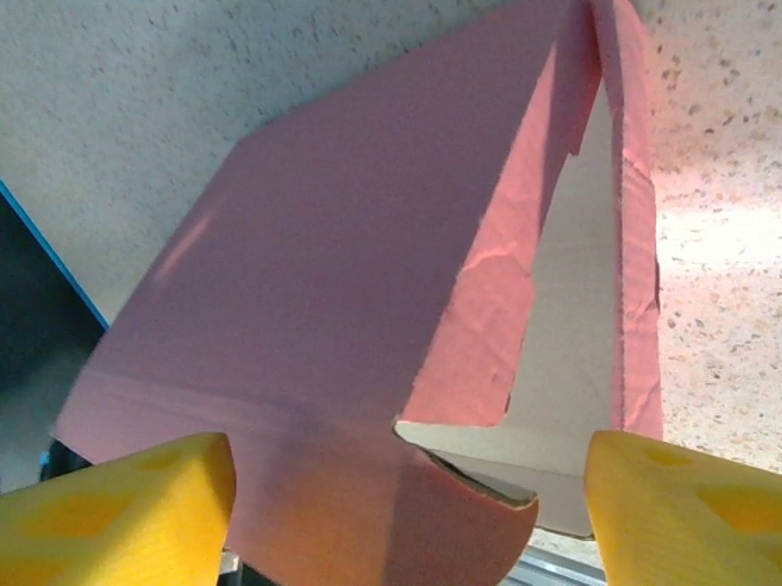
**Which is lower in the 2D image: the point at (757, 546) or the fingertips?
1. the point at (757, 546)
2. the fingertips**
1

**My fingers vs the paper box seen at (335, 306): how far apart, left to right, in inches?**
Left 0.6 inches.

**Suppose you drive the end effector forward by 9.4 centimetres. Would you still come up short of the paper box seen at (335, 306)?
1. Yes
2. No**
2

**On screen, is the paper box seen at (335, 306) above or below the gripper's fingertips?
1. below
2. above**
2

